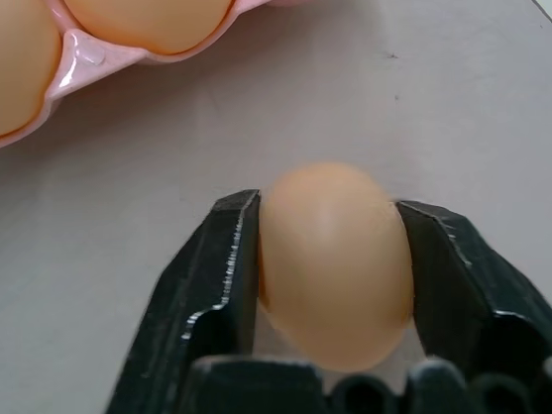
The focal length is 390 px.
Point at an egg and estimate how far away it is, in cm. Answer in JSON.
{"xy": [338, 290], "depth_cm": 7.8}
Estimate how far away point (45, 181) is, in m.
0.103
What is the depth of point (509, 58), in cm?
15.4
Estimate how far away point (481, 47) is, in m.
0.153
